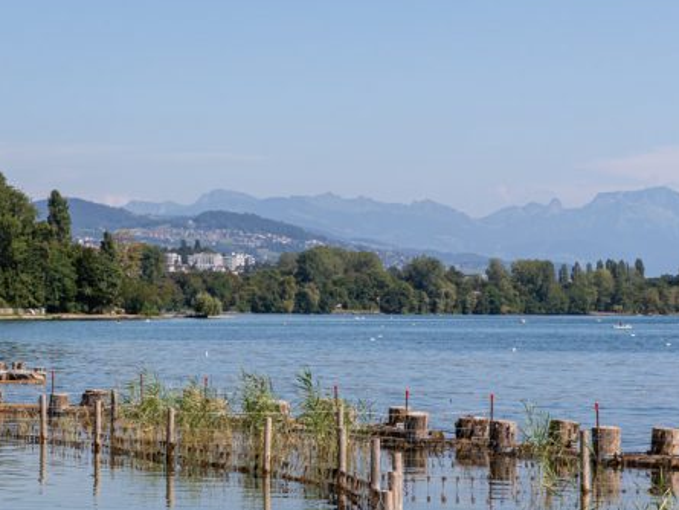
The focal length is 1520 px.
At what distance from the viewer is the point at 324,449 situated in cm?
3536

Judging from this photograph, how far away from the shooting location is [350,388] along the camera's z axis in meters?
76.6

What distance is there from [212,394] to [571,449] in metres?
14.7

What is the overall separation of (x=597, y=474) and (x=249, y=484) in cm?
827

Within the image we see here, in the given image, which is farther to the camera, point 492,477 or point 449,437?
point 449,437

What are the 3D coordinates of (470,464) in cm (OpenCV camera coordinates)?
(328, 528, 3866)

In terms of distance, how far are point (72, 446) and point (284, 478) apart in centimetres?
942

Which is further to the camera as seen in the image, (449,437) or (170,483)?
(449,437)

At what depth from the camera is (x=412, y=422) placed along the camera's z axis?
41.8 metres

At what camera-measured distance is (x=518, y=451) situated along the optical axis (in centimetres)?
3971

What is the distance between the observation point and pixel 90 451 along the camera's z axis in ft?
132

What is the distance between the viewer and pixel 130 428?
42167mm

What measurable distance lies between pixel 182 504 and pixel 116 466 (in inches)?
280

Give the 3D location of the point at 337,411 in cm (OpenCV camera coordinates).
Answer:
(-4, 366, 3573)

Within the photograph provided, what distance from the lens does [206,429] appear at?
128ft

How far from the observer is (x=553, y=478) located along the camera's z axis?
32766 millimetres

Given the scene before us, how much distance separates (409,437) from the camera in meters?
41.6

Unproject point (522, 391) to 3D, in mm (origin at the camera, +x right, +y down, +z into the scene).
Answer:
(9096, 6855, 77330)

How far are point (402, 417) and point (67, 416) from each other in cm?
1096

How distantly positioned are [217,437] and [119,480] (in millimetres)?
4825

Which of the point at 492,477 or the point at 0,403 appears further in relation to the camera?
the point at 0,403
